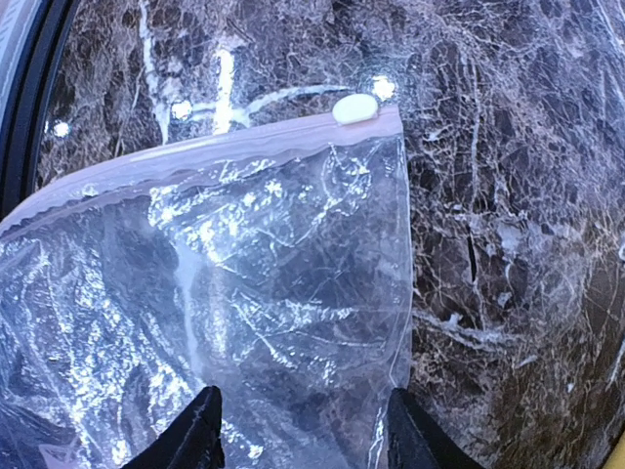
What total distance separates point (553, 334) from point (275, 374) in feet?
0.390

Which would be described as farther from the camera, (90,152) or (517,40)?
(90,152)

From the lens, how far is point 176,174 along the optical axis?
0.134m

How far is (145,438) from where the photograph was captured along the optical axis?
0.130m

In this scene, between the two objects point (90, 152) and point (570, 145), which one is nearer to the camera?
point (570, 145)

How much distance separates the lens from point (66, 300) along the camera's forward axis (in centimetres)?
13.4

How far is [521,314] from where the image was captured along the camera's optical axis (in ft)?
0.372

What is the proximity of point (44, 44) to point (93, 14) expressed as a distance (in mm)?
48

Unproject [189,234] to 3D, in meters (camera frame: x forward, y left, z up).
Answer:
(0.135, 0.048, 0.000)

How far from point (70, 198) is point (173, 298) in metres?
0.065

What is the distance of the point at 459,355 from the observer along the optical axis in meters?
0.117

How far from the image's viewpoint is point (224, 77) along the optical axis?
13.8cm

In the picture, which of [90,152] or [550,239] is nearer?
[550,239]

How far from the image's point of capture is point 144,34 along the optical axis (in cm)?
14.7

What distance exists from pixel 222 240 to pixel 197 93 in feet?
0.228

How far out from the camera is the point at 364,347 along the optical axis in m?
0.122

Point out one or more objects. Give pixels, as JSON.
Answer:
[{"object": "clear zip-top bag", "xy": [244, 293]}, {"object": "white slider", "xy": [354, 107]}]

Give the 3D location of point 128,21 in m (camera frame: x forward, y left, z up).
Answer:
(0.150, 0.103, 0.125)
